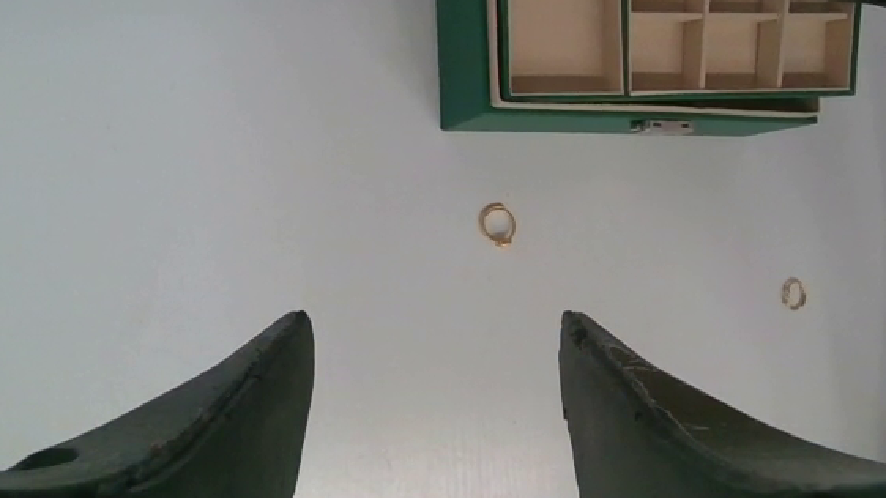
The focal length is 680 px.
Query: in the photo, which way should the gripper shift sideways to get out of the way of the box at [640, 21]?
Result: left
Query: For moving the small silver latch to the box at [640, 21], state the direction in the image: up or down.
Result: up
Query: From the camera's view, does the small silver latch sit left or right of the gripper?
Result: right
